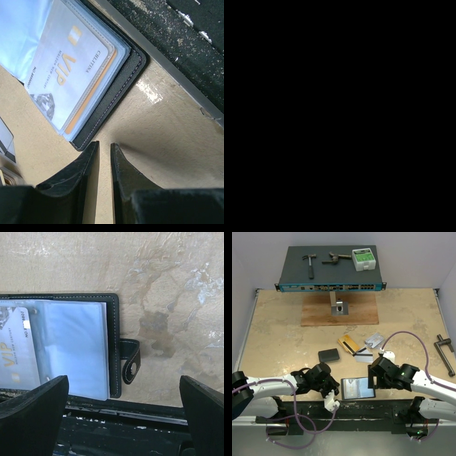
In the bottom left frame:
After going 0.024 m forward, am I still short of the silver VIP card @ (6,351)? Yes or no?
Yes

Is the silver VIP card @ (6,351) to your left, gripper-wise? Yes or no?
Yes

